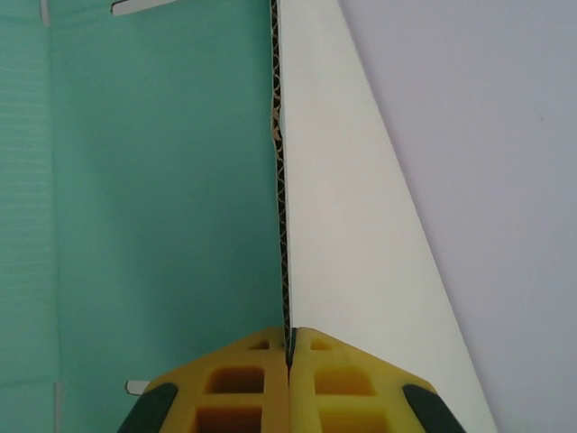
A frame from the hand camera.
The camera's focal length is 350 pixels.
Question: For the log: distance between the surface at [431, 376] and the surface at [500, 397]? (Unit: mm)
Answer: Close to 205 mm.

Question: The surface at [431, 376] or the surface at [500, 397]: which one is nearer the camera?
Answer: The surface at [431, 376] is in front.

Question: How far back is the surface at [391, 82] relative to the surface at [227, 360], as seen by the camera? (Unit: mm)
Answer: Just about 410 mm.

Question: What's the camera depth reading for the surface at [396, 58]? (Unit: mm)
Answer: I'd estimate 470 mm.

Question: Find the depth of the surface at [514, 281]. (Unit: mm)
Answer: About 481 mm from the camera.

